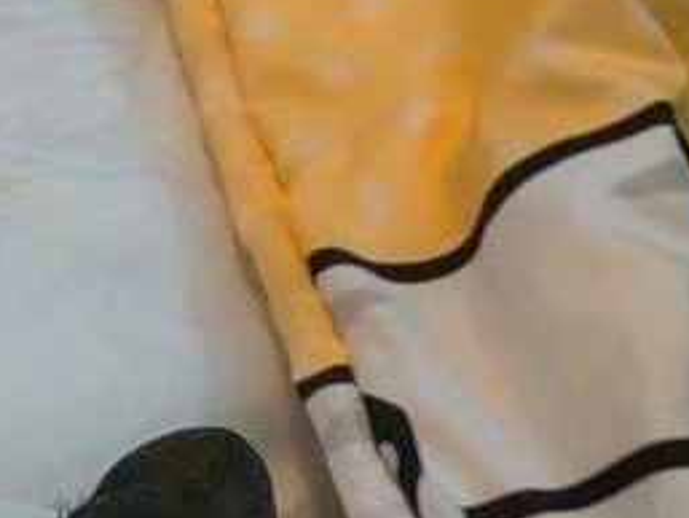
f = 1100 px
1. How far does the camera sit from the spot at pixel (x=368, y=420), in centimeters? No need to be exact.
The range from the camera to the spot at pixel (x=368, y=420) is 25 cm.
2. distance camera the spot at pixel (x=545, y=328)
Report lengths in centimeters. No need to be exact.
Along the camera's viewing axis, the spot at pixel (x=545, y=328) is 24 cm out.
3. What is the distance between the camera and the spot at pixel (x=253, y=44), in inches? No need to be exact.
Along the camera's viewing axis, the spot at pixel (x=253, y=44) is 11 in out.
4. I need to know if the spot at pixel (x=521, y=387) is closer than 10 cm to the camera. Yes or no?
No.
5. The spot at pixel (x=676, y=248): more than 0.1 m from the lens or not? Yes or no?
Yes.
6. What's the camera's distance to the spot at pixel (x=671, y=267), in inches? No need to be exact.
The range from the camera to the spot at pixel (x=671, y=267) is 9 in.
